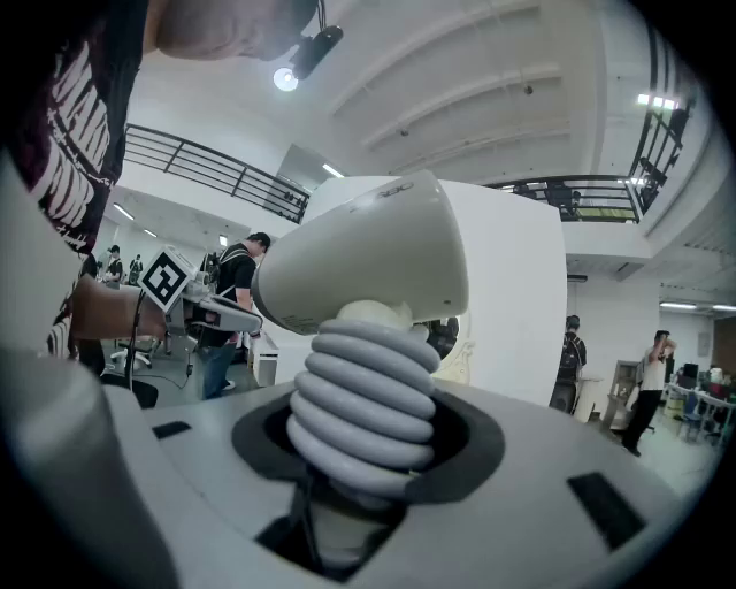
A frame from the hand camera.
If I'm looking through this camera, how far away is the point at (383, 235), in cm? 7
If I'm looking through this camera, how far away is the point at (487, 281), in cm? 92
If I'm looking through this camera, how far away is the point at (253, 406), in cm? 6
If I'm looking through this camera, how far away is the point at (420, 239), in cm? 7
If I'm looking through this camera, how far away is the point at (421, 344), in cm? 7
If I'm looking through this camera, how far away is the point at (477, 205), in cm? 103
